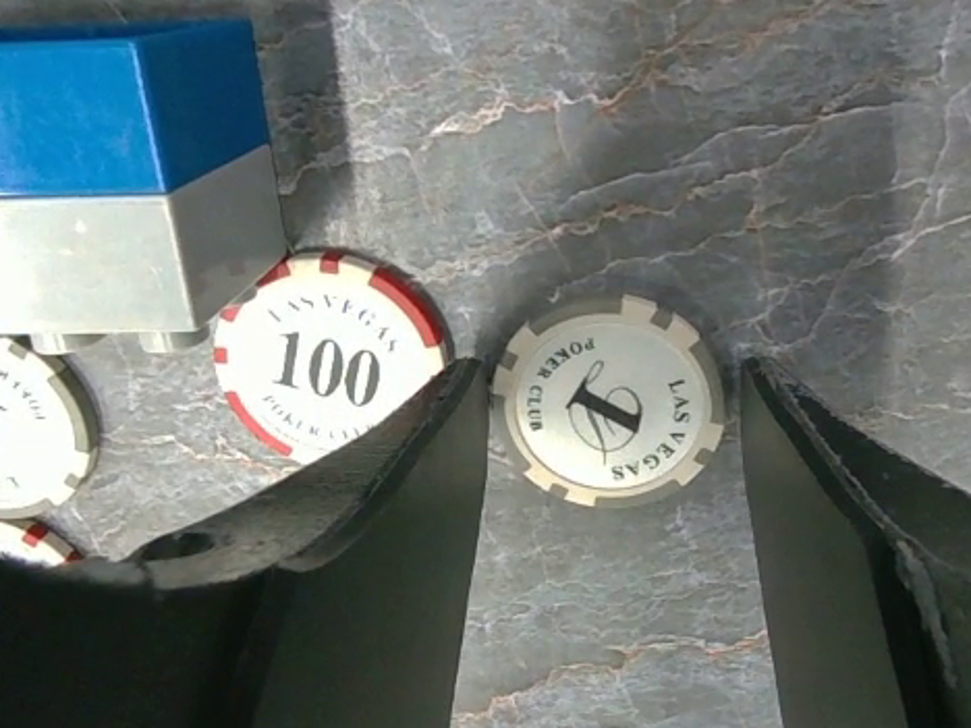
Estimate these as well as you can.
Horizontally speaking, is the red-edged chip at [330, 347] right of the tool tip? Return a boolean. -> False
